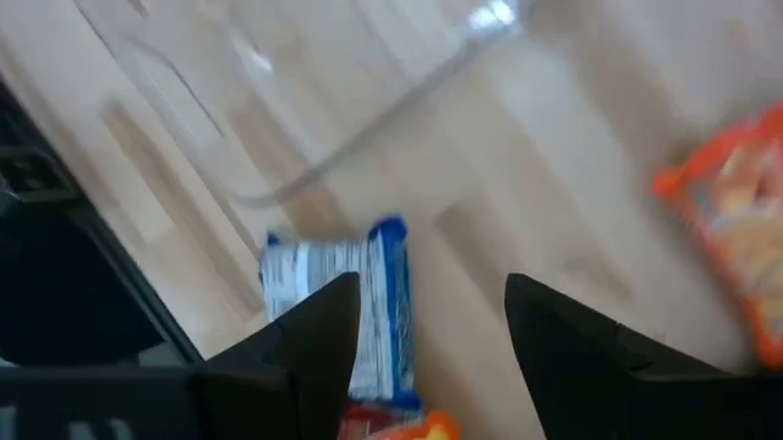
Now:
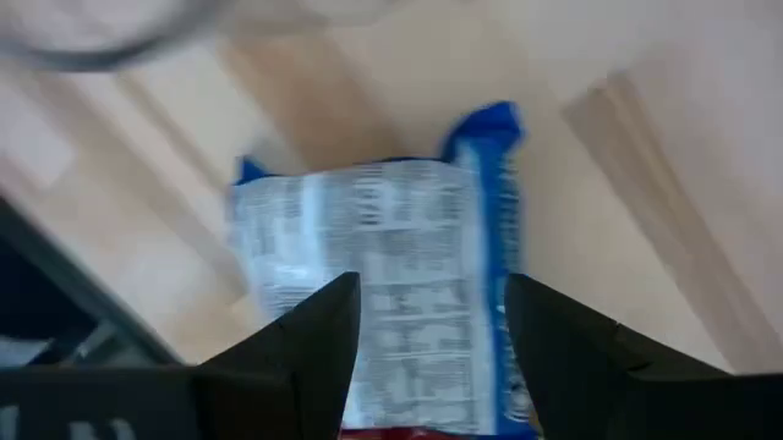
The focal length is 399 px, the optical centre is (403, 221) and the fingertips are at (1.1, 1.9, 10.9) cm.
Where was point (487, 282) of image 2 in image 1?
[390, 300]
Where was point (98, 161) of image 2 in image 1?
[189, 234]
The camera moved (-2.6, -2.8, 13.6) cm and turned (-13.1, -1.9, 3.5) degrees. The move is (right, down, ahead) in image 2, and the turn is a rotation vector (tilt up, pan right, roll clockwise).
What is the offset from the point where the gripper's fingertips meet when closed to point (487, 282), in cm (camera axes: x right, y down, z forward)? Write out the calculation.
In image 1: (390, 300)
Lens distortion: small
With the camera's turn undone = (390, 300) rotated by (13.1, 1.9, -3.5) degrees = (405, 208)
Shift in x = 405 - 487 = -82 px
Pixels from centre = 405 - 403 = 2 px
Depth = (focal length * move right - pixels from centre * move ahead) / shift = (399 * (-2.6) - 2 * 13.6) / (-82) = (-1037.4 - 27.2) / (-82) = -1064.6 / (-82) = 13.0 cm
Right of the camera = (x - centre x) * depth / focal length = (487 - 403) * 13.0 / 399 = 2.7 cm
Down from the camera = (y - centre y) * depth / focal length = (282 - 221) * 13.0 / 399 = 2.0 cm
Offset = (right, down, depth) - fingertips = (2.7, 2.0, 13.0) - (1.1, 1.9, 10.9) = (1.6, 0.1, 2.1) cm
Between the fingers? no
